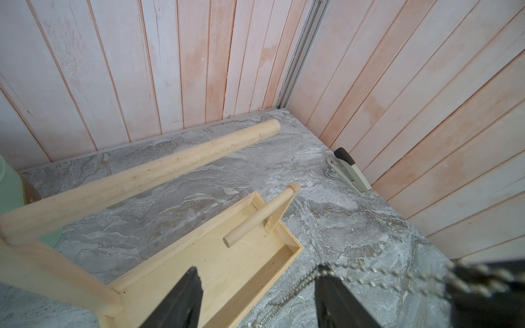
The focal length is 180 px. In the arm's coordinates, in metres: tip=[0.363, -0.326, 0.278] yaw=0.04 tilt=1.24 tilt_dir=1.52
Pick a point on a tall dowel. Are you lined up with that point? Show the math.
Tall dowel: pixel (283, 197)
Where the gripper would land if it went straight down: (214, 325)
Error right in the picture ≈ 0.071 m
Error up in the picture ≈ 0.134 m
Picture right, in the arm's axes = (cos(yaw), sin(yaw)) = (cos(0.04), sin(0.04)) = (0.999, 0.040)
Picture up, in the arm's axes = (-sin(yaw), cos(yaw)) = (-0.040, 0.999)
Move = error right × picture right + error up × picture up = 0.071 × (0.999, 0.040) + 0.134 × (-0.040, 0.999) = (0.066, 0.137) m
Target = tip + move = (0.363, -0.326) + (0.066, 0.137) = (0.429, -0.189) m
Length of the move = √(0.066² + 0.137²) = 0.152 m
Lined up (within 0.02 m)? 0.152 ≥ 0.02, so no
